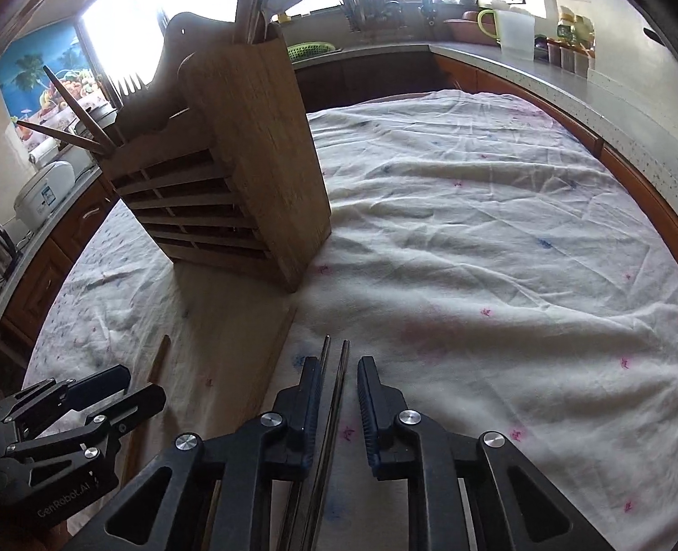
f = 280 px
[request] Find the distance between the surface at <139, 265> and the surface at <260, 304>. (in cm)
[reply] ~16.6 cm
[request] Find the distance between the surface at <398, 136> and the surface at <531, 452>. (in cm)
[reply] ~27.5 cm
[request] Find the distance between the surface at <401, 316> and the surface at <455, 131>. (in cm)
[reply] ~22.4 cm
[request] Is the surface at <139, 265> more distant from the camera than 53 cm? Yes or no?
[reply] No.
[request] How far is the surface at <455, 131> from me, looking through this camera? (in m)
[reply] The camera is 0.244 m from the surface at <455, 131>.
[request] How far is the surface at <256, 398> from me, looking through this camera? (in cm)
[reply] Approximately 11.8 cm.
